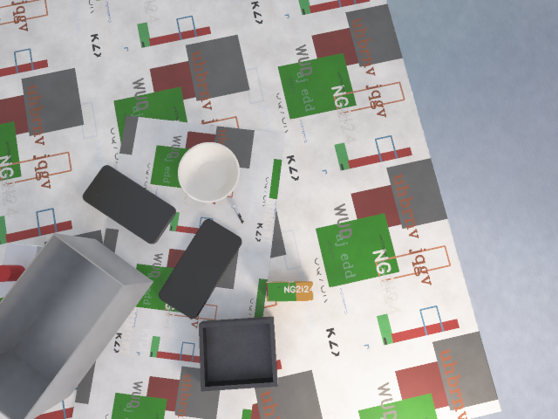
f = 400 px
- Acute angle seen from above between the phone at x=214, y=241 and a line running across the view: 59°
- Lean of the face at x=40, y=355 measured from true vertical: 90°
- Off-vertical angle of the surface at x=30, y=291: 0°
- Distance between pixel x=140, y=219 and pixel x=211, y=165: 147 millimeters
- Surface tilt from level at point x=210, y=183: 0°
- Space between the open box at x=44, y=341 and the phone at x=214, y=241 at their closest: 19 millimeters
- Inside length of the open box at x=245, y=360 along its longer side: 103 millimeters
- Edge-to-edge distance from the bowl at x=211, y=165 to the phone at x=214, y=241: 31 millimeters
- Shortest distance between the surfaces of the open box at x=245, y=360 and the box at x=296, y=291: 26 millimeters
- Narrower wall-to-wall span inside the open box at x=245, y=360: 86 millimeters
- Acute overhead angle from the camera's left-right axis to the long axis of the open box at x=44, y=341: 55°
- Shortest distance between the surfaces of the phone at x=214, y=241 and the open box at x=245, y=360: 11 millimeters
